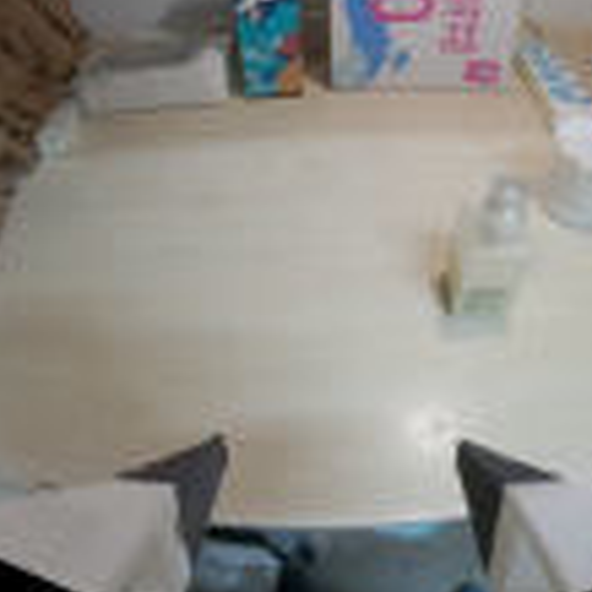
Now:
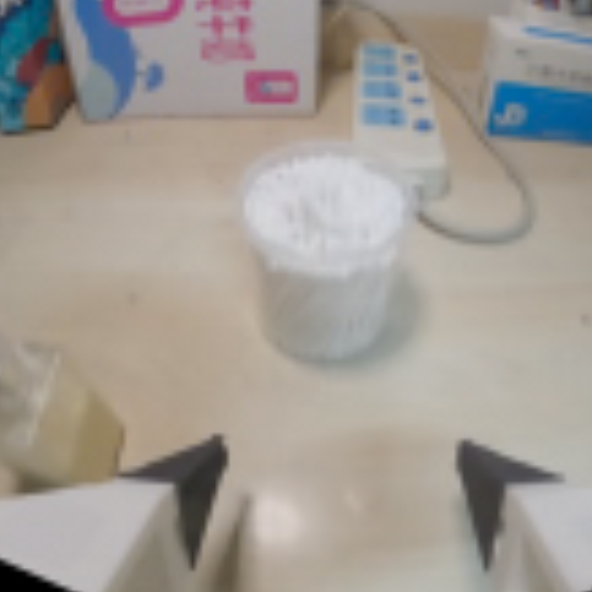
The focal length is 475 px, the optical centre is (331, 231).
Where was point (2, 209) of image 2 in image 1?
[303, 153]
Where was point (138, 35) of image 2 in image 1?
[394, 28]
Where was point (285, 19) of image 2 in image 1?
[498, 27]
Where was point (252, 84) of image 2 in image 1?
[470, 69]
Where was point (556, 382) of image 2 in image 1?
out of view
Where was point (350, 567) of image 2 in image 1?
out of view
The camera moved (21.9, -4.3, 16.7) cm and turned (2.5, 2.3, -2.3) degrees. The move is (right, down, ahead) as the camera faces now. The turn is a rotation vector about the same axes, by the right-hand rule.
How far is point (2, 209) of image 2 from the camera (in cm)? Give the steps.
In image 1: (303, 153)
Lens distortion: too large to triangulate
Depth by eye ~ 31.5 cm
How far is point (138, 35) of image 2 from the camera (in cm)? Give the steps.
In image 1: (394, 28)
Lens distortion: too large to triangulate
Depth by eye ~ 34.4 cm
